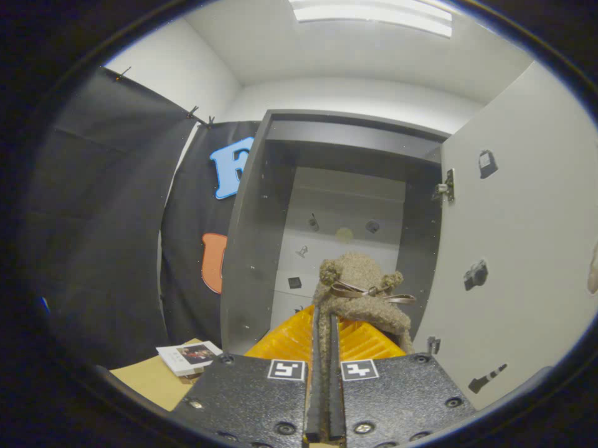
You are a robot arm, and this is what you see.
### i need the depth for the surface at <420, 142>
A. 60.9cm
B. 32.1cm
B

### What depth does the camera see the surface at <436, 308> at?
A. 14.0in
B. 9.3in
B

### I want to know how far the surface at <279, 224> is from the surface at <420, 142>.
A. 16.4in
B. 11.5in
A

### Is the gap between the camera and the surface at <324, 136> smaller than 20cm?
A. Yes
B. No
B

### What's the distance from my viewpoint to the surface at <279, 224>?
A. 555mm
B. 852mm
A

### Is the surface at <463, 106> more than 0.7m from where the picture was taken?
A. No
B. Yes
B

